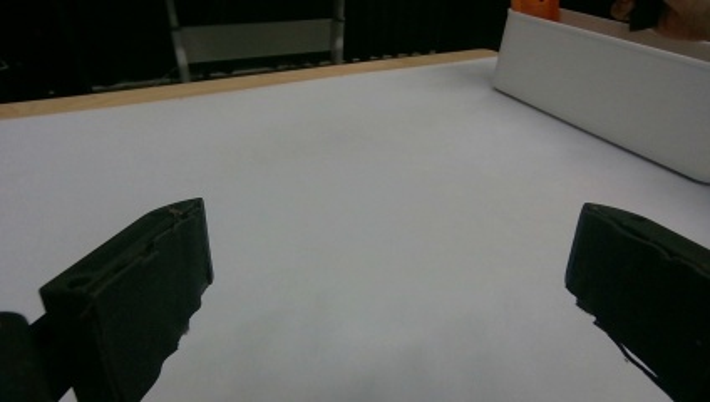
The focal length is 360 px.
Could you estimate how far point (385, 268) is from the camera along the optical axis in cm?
22.0

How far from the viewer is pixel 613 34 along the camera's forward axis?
1.371 feet

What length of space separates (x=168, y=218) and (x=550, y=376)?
0.605 ft

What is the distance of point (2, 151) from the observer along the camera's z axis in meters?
0.284

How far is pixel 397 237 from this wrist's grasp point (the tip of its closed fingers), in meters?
0.132

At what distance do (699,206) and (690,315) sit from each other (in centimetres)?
32.5

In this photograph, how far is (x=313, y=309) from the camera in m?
0.194

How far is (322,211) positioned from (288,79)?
1.031ft

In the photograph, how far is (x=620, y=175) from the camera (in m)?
0.330

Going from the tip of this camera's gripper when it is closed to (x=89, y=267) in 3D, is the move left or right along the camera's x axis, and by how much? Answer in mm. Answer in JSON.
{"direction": "left", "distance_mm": 53}

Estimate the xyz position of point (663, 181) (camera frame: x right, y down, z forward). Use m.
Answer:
(0.278, -0.018, 0.325)

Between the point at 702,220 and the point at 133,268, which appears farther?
the point at 702,220

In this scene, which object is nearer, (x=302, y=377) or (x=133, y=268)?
(x=133, y=268)

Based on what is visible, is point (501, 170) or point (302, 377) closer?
point (302, 377)

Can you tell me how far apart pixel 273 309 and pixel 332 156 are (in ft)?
0.524

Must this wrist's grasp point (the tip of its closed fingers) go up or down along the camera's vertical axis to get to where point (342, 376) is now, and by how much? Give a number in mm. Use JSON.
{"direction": "down", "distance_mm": 73}

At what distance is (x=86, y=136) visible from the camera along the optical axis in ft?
1.025

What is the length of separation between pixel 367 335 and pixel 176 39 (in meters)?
1.654

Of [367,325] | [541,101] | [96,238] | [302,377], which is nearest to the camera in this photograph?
[302,377]

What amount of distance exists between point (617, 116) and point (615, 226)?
366 mm

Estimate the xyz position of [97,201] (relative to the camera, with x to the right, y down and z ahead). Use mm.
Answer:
(-176, 0, 247)

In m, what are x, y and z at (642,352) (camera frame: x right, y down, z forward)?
(0.056, 0.029, 0.070)

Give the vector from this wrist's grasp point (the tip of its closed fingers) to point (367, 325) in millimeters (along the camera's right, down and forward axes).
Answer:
(-3, 57, 75)

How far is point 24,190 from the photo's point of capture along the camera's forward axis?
0.251 meters

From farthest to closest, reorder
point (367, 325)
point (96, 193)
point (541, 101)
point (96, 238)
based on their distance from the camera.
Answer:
1. point (541, 101)
2. point (96, 193)
3. point (96, 238)
4. point (367, 325)

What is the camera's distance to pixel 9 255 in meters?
0.205

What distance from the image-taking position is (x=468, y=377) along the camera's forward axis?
171 millimetres
